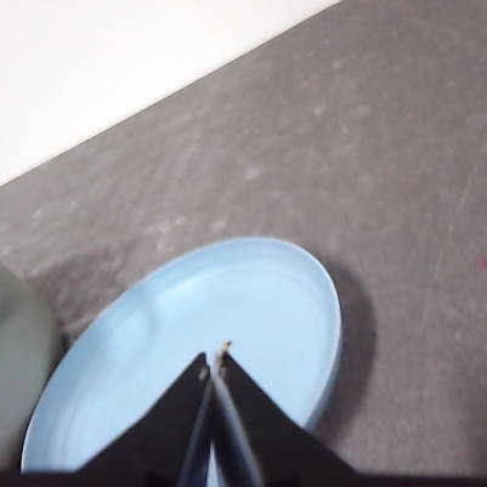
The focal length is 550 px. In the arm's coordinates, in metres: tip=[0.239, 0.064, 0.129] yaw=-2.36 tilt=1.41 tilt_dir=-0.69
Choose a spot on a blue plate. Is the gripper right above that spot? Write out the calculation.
Blue plate: at (259, 293)
Going straight down, the gripper lands: below the picture
Offset right in the picture ≈ -0.025 m
Offset up in the picture ≈ 0.177 m
Picture right, in the arm's axes = (cos(yaw), sin(yaw)) = (cos(-2.36), sin(-2.36)) = (-0.710, -0.704)
Picture up, in the arm's axes = (-sin(yaw), cos(yaw)) = (0.704, -0.710)
Move = offset right × picture right + offset up × picture up = -0.025 × (-0.710, -0.704) + 0.177 × (0.704, -0.710) = (0.142, -0.108) m
Goal = tip + move = (0.239, 0.064) + (0.142, -0.108) = (0.381, -0.044) m
Distance to move = √(0.142² + (-0.108)²) = 0.178 m
Lined up (within 0.02 m)? 0.178 ≥ 0.02, so no
